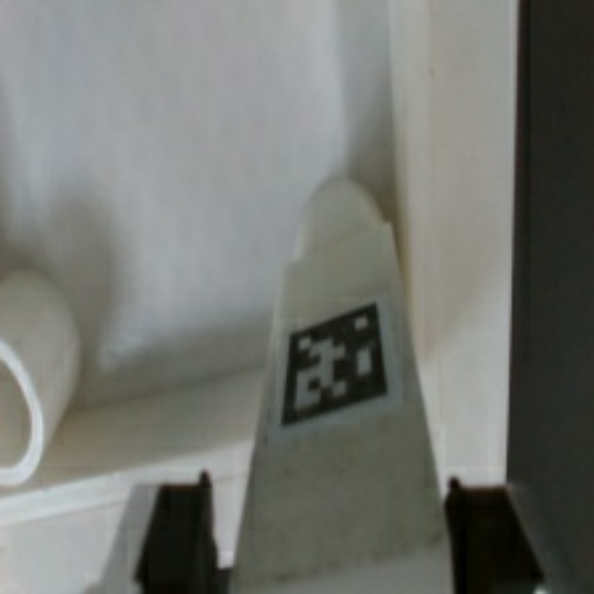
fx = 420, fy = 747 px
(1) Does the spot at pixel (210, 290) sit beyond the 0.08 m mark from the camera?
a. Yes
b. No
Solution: a
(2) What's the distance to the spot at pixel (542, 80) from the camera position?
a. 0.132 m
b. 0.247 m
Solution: a
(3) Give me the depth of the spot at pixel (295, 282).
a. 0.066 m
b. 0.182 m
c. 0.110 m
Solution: c
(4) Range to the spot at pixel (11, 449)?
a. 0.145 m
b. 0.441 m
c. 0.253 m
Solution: a
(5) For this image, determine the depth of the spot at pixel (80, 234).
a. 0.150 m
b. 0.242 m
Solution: a
